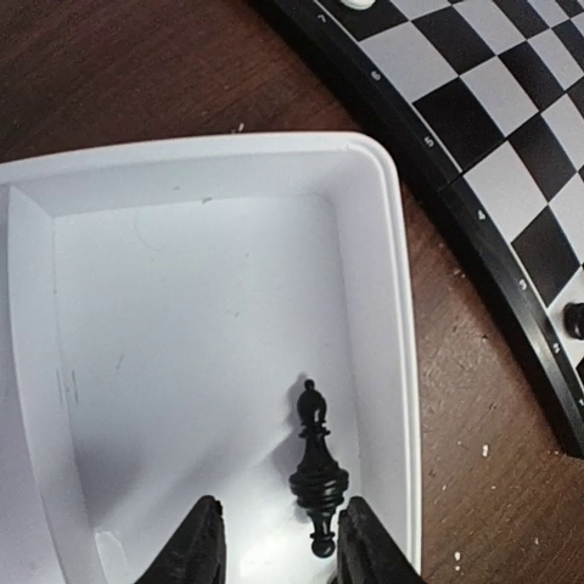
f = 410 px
1. How much should the claw move across and up or down to aim at the white two-compartment tray at pixel <108, 319>?
Left by 5.7 centimetres, then up by 3.0 centimetres
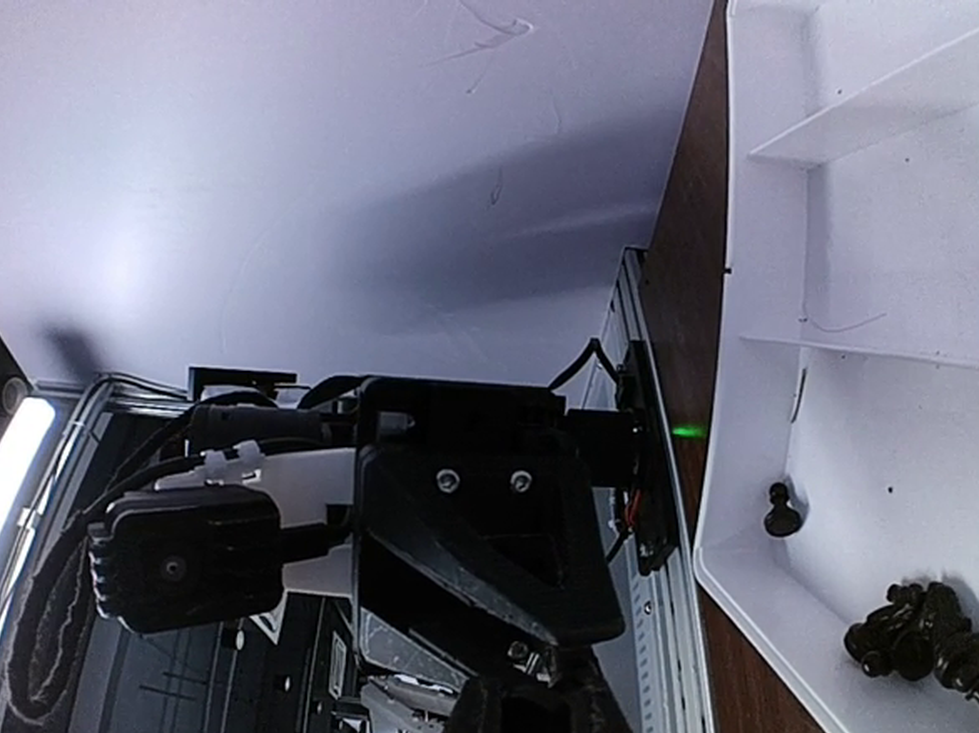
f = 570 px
2. How much should the claw move across and up or down to aim at the white tray at pixel <891, 262>?
Right by 12.4 centimetres, then up by 6.3 centimetres
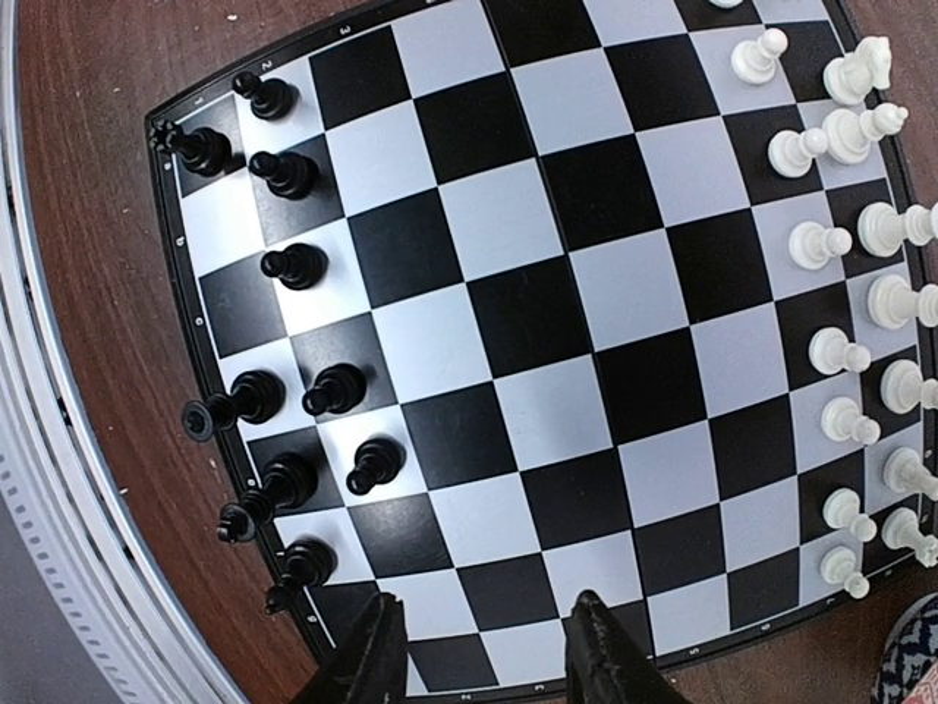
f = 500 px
3. How much should the claw move across and up or down to aim at the black-and-silver checked chessboard at pixel <551, 216>?
Right by 2.1 centimetres, then up by 6.5 centimetres
